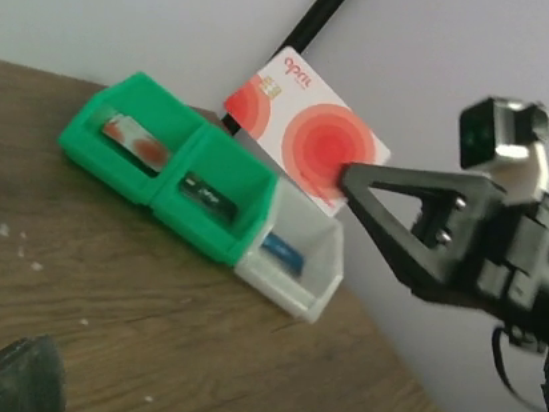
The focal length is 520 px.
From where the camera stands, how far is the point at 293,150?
0.280 metres

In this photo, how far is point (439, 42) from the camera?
0.804 m

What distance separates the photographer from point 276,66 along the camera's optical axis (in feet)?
0.942

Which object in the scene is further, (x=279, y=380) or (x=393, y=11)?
(x=393, y=11)

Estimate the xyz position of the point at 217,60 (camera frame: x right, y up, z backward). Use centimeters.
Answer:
(-9.7, 25.1, -89.6)

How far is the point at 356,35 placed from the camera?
891mm

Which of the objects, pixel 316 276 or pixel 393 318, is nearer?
pixel 316 276

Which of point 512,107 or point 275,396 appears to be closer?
point 512,107

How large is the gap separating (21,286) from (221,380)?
0.201 metres

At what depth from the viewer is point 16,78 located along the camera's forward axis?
658 mm

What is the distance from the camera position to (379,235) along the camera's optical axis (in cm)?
27.9

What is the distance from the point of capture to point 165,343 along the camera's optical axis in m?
0.505

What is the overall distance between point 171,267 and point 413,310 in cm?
41.6

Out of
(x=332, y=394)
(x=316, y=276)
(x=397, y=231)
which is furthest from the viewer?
(x=316, y=276)

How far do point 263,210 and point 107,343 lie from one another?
0.253 meters

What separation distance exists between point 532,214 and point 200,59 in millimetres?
709

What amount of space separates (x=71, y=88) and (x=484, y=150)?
593 millimetres

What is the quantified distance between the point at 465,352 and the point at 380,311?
0.144m

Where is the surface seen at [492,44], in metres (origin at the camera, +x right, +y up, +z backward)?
(0.328, 0.242, -0.754)

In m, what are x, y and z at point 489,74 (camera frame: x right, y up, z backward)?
(0.324, 0.198, -0.757)

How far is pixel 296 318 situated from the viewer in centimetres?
67.2

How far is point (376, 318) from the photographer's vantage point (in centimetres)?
85.3

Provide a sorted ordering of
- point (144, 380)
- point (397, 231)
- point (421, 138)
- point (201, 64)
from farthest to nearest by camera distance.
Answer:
point (201, 64) > point (421, 138) > point (144, 380) > point (397, 231)
